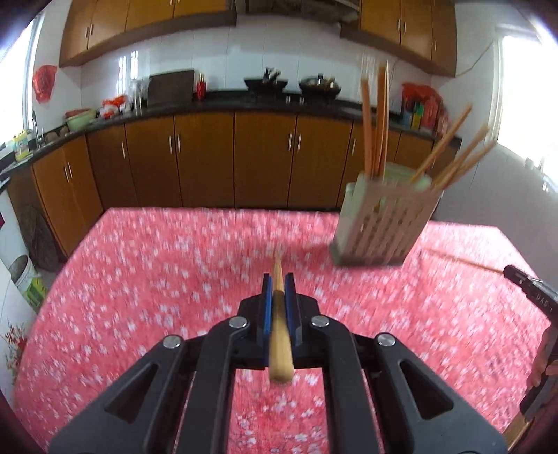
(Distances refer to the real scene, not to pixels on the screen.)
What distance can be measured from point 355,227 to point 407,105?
205.6 cm

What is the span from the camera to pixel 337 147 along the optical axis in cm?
131.1

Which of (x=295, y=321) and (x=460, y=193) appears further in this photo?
(x=460, y=193)

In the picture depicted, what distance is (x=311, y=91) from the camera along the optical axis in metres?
1.277

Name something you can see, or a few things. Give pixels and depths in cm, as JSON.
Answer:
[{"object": "wooden chopstick", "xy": [279, 335], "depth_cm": 7.4}, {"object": "perforated beige utensil holder", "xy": [382, 224], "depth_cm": 25.8}]

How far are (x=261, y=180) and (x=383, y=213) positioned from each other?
3.982 feet

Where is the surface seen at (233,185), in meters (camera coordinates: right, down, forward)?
(-0.296, -0.282, 1.397)

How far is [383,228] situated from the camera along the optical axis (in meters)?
0.263

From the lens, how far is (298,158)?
52.48 inches

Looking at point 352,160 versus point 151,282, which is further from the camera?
point 352,160

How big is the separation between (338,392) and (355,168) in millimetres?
1550

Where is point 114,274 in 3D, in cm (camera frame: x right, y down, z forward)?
(-24.0, 6.8, 24.2)

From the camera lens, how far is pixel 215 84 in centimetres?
140.6

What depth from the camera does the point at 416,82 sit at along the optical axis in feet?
4.812

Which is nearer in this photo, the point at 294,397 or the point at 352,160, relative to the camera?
the point at 294,397

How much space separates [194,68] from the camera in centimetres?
129.6

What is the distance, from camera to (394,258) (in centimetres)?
30.2

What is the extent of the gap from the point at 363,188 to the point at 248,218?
0.218m
